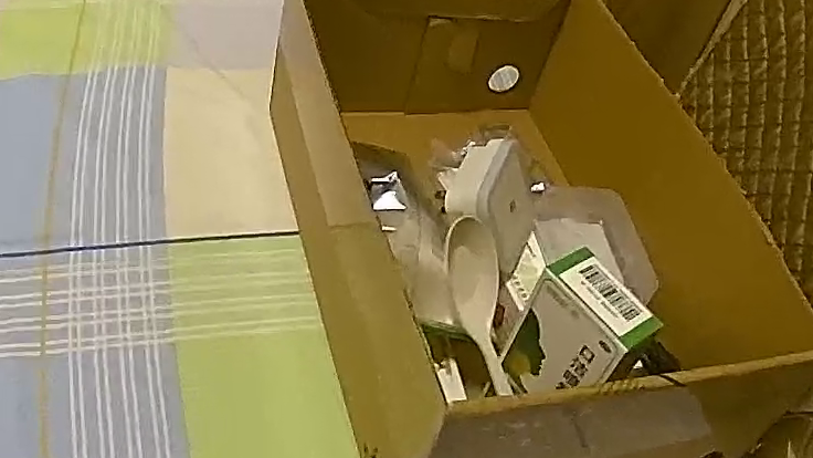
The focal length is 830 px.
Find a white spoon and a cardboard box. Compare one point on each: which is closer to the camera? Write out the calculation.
White spoon: at (473, 268), depth ≈ 43.4 cm
Cardboard box: at (387, 53), depth ≈ 55.0 cm
Depths: 43.4 < 55.0
Closer to the camera: white spoon
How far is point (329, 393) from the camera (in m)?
0.450
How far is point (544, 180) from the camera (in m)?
0.581
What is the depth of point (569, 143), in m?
0.589
